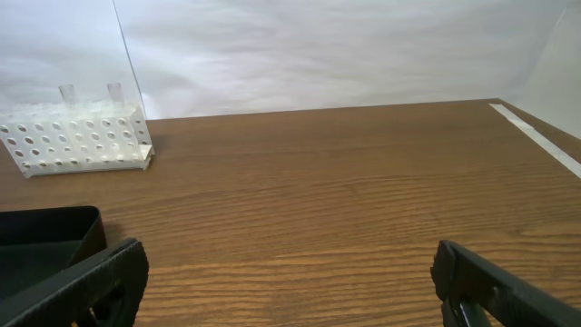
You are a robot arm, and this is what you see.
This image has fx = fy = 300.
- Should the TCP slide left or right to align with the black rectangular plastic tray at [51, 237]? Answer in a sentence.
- The black rectangular plastic tray at [51, 237] lies to the gripper's left.
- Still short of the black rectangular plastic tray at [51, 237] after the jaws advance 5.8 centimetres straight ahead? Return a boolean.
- True
